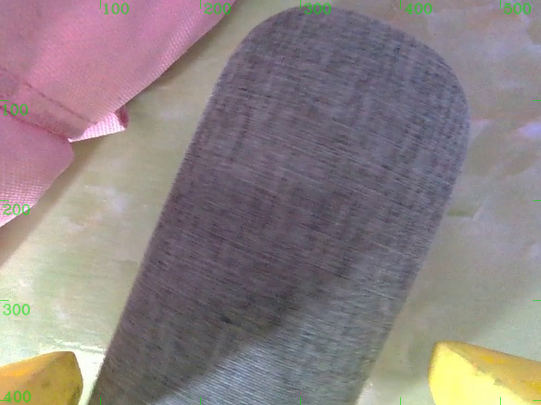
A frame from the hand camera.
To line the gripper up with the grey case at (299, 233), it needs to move 1 cm to the right.
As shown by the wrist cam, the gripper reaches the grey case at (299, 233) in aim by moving up.
